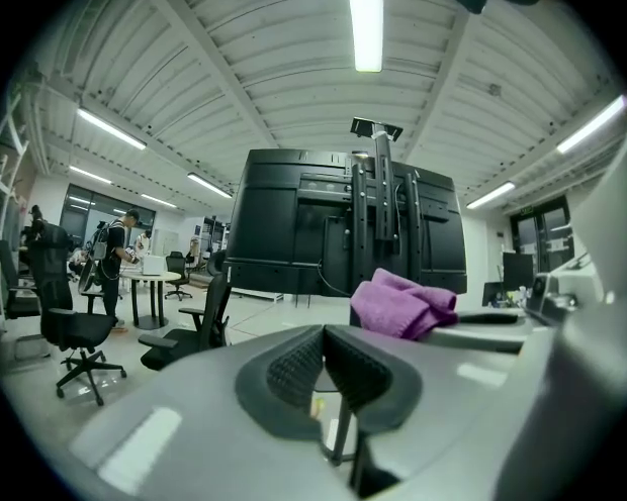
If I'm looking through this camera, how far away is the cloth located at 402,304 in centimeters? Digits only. 10.6
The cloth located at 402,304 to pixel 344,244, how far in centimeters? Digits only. 46.3
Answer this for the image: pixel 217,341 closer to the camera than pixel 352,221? Nope
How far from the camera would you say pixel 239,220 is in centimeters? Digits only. 61.4
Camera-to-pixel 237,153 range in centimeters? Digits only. 218.5
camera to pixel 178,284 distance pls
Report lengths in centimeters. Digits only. 278.4
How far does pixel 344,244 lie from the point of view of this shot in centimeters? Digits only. 56.2
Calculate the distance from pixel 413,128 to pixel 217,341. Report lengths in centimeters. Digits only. 290.5
